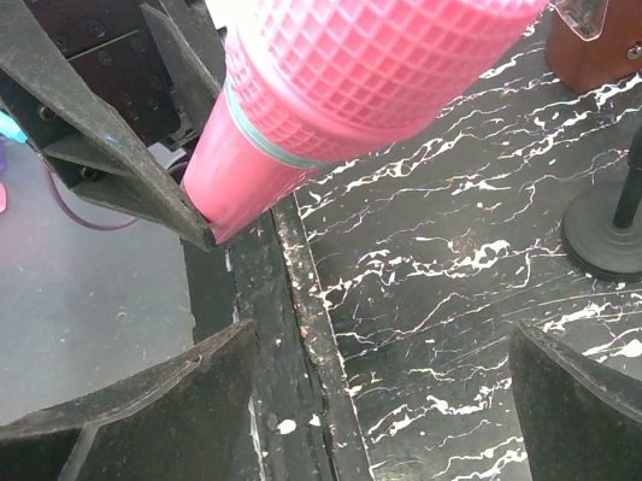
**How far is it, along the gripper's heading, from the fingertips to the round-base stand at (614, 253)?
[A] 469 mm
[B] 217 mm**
B

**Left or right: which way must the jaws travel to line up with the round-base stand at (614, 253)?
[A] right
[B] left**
A

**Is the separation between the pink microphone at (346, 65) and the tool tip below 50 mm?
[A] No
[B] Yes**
A

